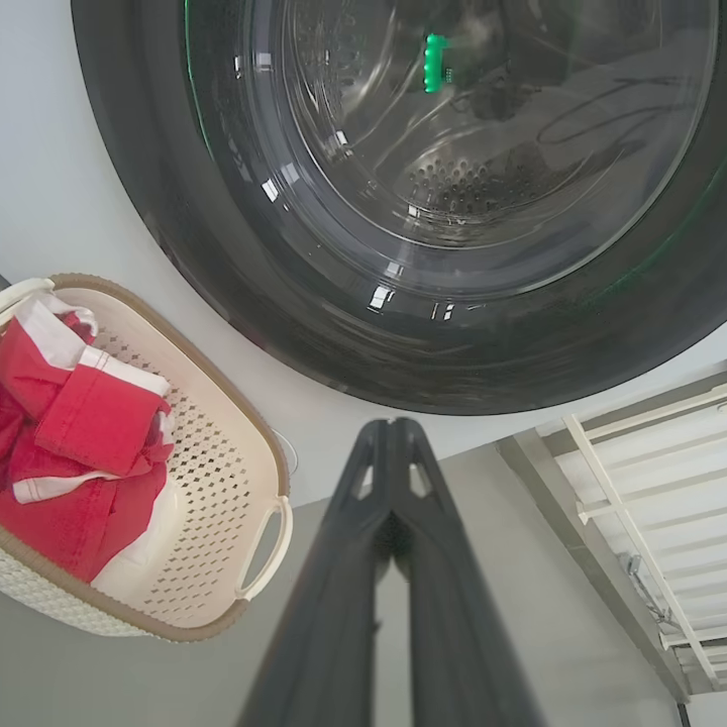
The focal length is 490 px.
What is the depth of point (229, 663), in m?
0.563
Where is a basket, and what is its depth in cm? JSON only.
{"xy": [185, 597], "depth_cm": 48.5}
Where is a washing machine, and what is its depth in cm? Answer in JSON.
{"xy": [468, 210], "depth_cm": 43.8}
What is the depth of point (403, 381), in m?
0.458
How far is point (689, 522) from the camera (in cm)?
175.7
